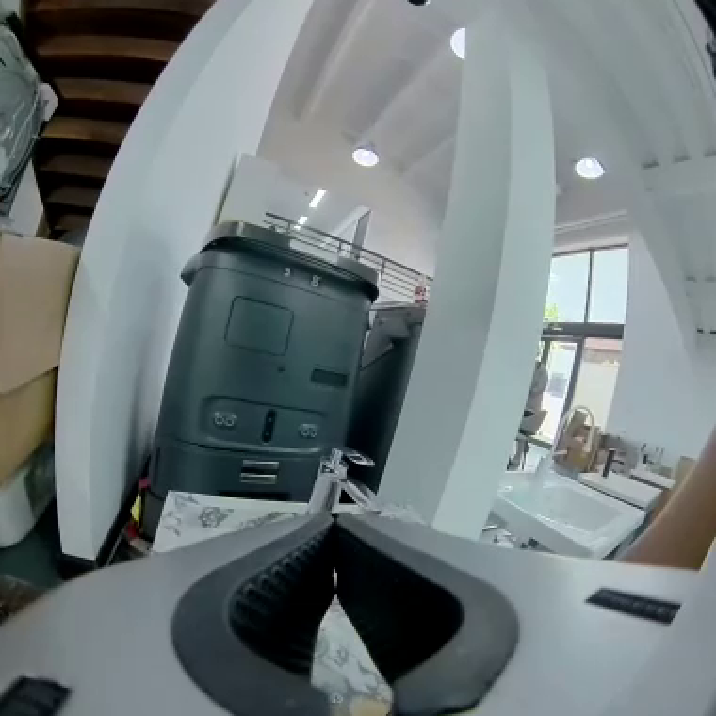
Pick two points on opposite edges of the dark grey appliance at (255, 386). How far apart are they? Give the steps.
Actual size ≈ 50.6 cm
Endpoints: (168, 372), (348, 401)
Size in pixels = √((348 − 168)² + (401 − 372)²) = 182 px
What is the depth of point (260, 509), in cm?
41.8
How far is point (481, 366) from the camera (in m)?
0.56
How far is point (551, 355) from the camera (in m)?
4.93
